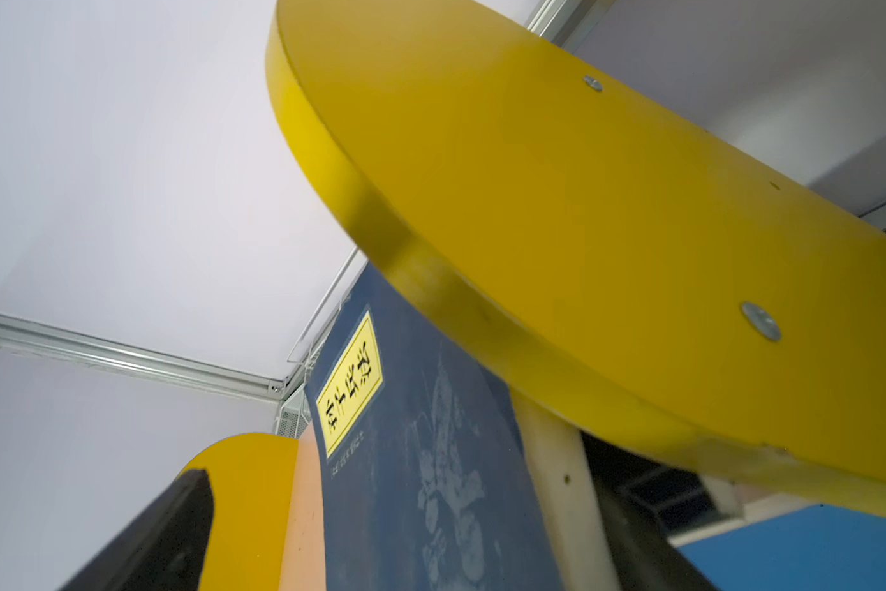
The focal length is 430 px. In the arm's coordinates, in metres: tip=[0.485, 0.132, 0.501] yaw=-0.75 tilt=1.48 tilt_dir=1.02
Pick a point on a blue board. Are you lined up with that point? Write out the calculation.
Blue board: at (438, 549)
Spot straight below the gripper: (458, 507)
Gap right in the picture: about -0.016 m
Gap up in the picture: about -0.004 m
Picture right, in the arm's axes = (cos(yaw), sin(yaw)) = (cos(-0.75), sin(-0.75)) = (0.732, -0.682)
Picture up, in the arm's axes = (-sin(yaw), cos(yaw)) = (0.682, 0.732)
Move = gap right * picture right + gap up * picture up = -0.016 * (0.732, -0.682) + (-0.004) * (0.682, 0.732) = (-0.014, 0.008) m
Goal = tip + move = (0.485, 0.132) + (-0.014, 0.008) = (0.471, 0.140) m
Distance to move = sqrt((-0.014)^2 + 0.008^2) = 0.016 m
Lined up (within 0.02 m)? 0.016 < 0.02, so yes
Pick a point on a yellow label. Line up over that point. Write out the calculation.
Yellow label: at (353, 384)
Spot straight below the gripper: (458, 507)
Gap right in the picture: about -0.056 m
Gap up in the picture: about 0.063 m
Picture right, in the arm's axes = (cos(yaw), sin(yaw)) = (cos(-0.75), sin(-0.75)) = (0.732, -0.682)
Picture up, in the arm's axes = (-sin(yaw), cos(yaw)) = (0.682, 0.732)
Move = gap right * picture right + gap up * picture up = -0.056 * (0.732, -0.682) + 0.063 * (0.682, 0.732) = (0.002, 0.084) m
Goal = tip + move = (0.485, 0.132) + (0.002, 0.084) = (0.487, 0.216) m
Distance to move = sqrt(0.002^2 + 0.084^2) = 0.084 m
Lined up before moving (within 0.02 m)? 0.084 >= 0.02, so no
